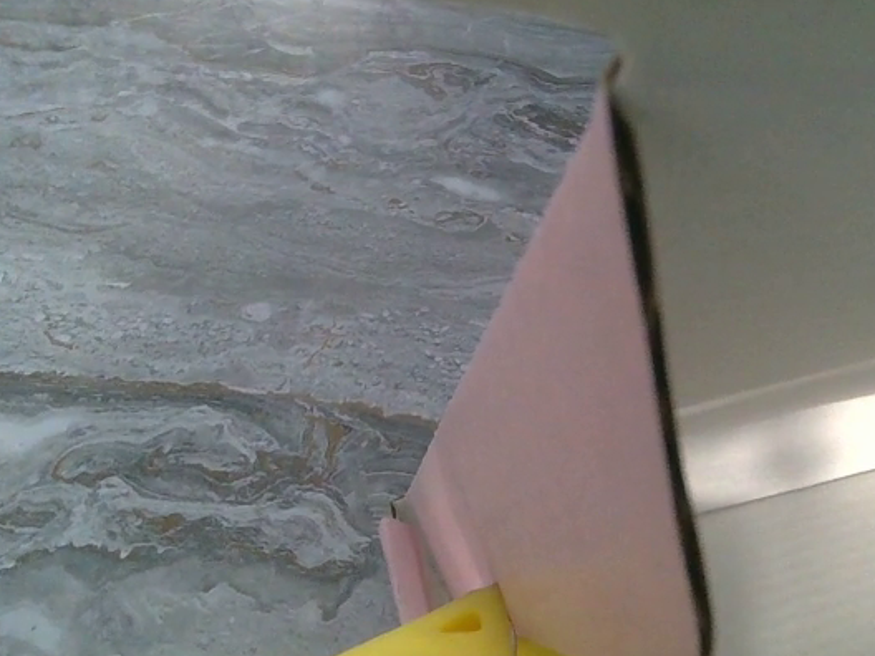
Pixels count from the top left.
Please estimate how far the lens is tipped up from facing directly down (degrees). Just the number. 47
